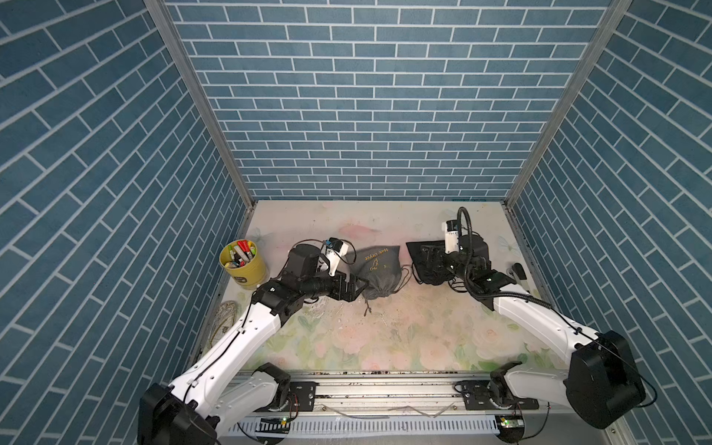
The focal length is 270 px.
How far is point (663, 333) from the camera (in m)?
0.626
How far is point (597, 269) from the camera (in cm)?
79.9
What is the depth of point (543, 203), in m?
1.049
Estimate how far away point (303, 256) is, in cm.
56.9
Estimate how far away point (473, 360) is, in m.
0.826
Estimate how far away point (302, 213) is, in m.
1.206
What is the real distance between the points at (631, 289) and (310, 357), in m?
0.888
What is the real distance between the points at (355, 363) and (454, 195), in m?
0.835
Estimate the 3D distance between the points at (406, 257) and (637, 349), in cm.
66.9
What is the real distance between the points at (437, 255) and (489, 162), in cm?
58.4
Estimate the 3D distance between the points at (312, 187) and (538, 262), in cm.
99.2
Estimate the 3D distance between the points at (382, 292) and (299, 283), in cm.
36.9
